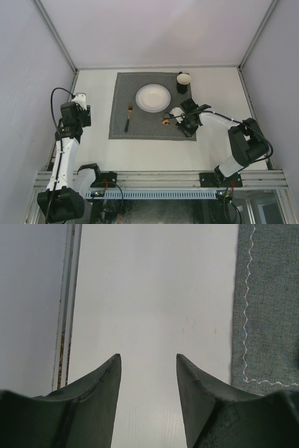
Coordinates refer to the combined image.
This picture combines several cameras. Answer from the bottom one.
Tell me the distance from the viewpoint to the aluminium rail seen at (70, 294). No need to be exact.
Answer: About 38 cm
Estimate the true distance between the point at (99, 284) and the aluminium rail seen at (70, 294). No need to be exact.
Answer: About 9 cm
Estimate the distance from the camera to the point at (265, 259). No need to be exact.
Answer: About 27 cm
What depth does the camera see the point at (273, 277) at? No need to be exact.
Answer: About 27 cm
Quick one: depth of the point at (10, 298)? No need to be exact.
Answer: About 30 cm
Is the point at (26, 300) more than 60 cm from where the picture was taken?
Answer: No
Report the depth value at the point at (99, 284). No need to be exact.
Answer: About 33 cm
